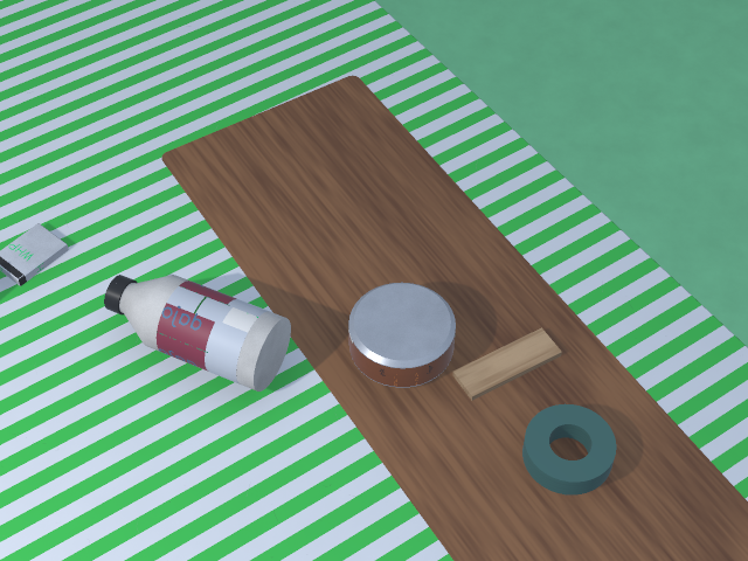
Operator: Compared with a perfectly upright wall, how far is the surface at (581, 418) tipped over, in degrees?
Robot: 90°.
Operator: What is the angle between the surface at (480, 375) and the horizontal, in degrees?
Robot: 0°.
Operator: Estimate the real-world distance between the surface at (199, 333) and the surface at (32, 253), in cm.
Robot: 20.1 cm.
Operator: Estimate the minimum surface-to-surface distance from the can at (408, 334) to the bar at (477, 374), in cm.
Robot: 0.7 cm.
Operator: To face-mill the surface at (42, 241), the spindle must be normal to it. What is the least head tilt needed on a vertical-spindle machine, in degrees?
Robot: 0°.
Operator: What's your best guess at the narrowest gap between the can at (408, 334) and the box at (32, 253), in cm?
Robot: 26.0 cm.
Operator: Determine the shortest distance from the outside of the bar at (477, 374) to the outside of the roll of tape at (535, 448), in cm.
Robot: 4.4 cm.
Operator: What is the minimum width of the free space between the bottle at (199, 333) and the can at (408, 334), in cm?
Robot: 4.6 cm.
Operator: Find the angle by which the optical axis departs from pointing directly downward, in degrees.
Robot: 39°.
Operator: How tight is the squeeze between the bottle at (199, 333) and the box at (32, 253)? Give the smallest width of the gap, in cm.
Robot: 8.4 cm.
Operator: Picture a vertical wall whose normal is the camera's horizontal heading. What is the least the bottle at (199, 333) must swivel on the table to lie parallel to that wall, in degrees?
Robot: 25°.
